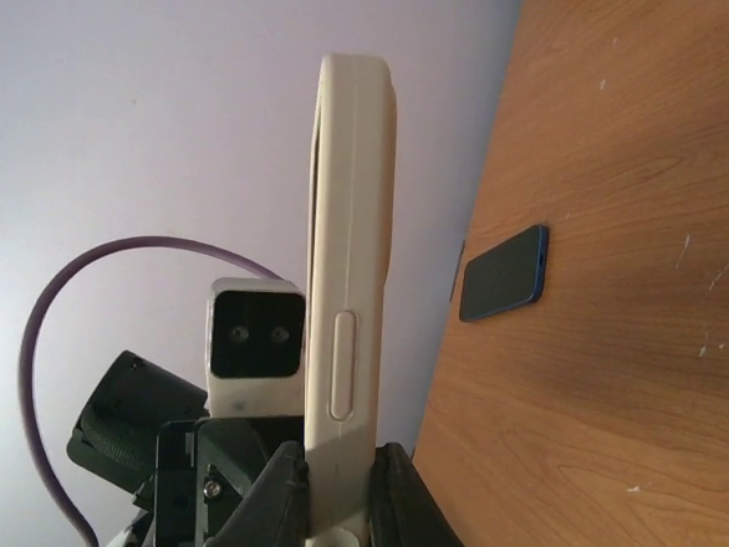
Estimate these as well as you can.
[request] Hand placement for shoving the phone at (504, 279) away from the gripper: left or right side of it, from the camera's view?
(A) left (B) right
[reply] A
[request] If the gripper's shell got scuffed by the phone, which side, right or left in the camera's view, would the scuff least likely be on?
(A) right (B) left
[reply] B
